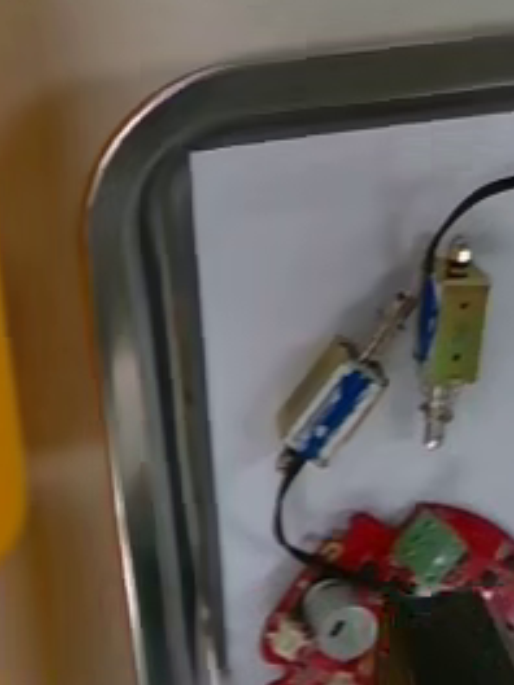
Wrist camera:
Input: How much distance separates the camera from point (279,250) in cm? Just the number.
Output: 26.9
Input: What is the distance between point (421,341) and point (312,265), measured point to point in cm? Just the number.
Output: 3.6
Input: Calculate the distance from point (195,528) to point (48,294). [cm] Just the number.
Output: 8.1
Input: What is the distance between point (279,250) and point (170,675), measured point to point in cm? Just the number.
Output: 11.5
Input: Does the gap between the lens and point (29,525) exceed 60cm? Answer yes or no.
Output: No.
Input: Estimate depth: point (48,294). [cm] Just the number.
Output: 26.5
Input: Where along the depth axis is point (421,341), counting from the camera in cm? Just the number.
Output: 28.2
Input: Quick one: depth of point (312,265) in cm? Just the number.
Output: 27.4
